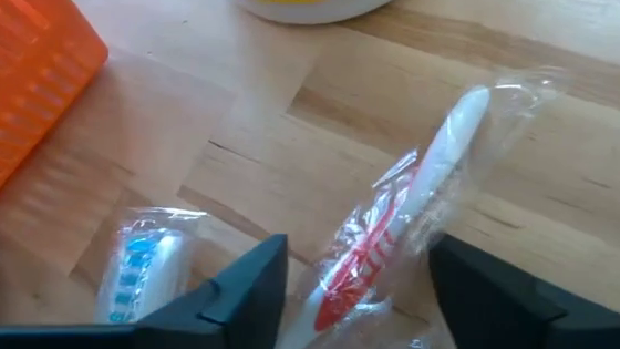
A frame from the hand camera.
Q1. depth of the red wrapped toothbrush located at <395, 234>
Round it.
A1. Around 4 in.

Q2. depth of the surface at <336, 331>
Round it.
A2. Around 4 in.

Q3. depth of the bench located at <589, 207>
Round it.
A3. Around 4 in.

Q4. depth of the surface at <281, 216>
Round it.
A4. Around 5 in.

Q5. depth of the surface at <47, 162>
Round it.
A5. Around 6 in.

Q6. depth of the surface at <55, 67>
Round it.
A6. Around 6 in.

